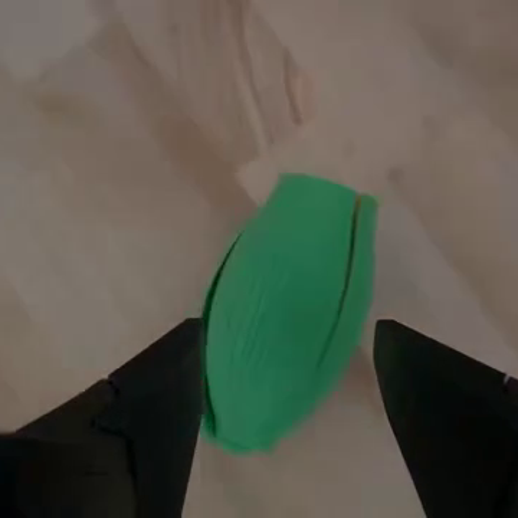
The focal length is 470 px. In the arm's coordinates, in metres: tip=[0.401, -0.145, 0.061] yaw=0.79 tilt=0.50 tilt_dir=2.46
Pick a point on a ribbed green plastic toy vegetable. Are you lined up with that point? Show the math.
Ribbed green plastic toy vegetable: at (289, 295)
Where the gripper would land: (289, 342)
Error right in the image ≈ 0.000 m
Error up in the image ≈ 0.014 m
Image right, in the arm's axes = (cos(yaw), sin(yaw)) = (cos(0.79), sin(0.79)) = (0.704, 0.710)
Image up, in the arm's axes = (-sin(yaw), cos(yaw)) = (-0.710, 0.704)
Move = error right × image right + error up × image up = 0.000 × (0.704, 0.710) + 0.014 × (-0.710, 0.704) = (-0.010, 0.010) m
Target = tip + move = (0.401, -0.145) + (-0.010, 0.010) = (0.391, -0.135) m
Length of the move = √((-0.010)² + 0.010²) = 0.014 m
Lined up (within 0.02 m)? 0.014 < 0.02, so yes
